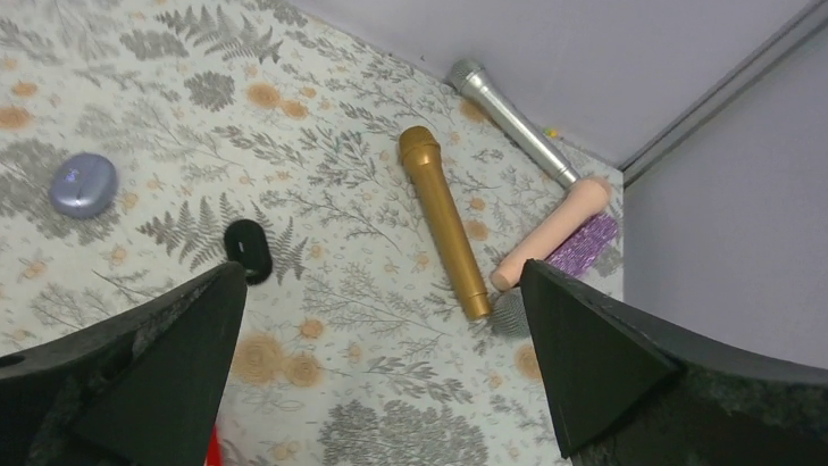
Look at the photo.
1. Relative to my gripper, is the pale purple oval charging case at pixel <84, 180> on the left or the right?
left
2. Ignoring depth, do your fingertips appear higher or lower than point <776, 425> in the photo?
higher
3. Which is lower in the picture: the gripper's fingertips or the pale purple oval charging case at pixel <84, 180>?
the gripper's fingertips
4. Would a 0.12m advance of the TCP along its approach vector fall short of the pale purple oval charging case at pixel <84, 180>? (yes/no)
yes
